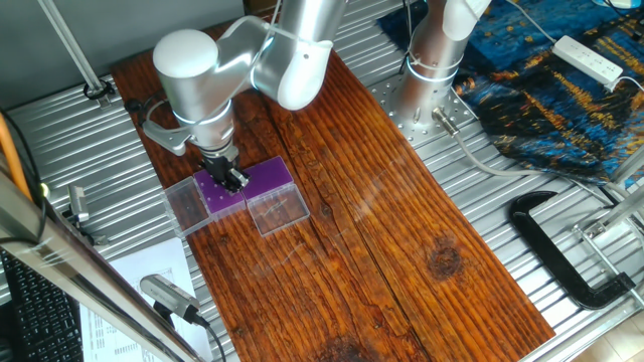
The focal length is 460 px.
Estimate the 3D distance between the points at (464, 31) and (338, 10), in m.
0.419
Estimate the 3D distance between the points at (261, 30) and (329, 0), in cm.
13.5
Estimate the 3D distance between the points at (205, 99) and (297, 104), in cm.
14.5
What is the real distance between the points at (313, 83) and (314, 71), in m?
0.024
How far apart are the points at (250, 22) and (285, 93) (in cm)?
13.9
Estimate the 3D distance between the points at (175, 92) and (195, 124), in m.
0.082
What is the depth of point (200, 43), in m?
0.661
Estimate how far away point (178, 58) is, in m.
0.653
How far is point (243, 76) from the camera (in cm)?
74.2
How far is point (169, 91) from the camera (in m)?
0.718
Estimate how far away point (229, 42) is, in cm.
71.2
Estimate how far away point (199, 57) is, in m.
0.665
